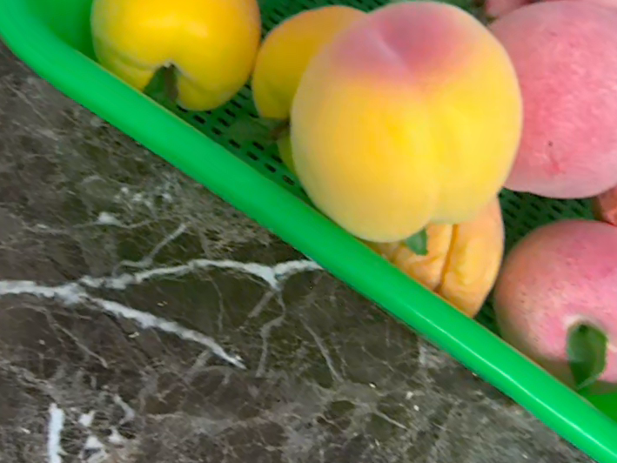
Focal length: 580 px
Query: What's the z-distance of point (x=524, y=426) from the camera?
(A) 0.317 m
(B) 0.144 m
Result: (A) 0.317 m
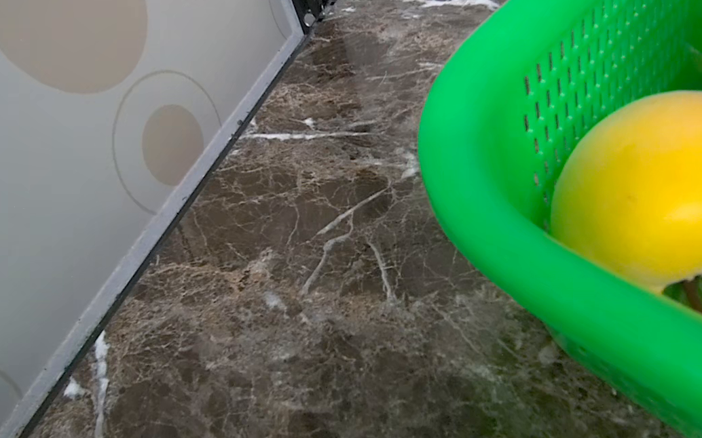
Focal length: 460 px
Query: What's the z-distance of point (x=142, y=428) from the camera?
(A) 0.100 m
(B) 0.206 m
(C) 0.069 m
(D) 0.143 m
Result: (B) 0.206 m
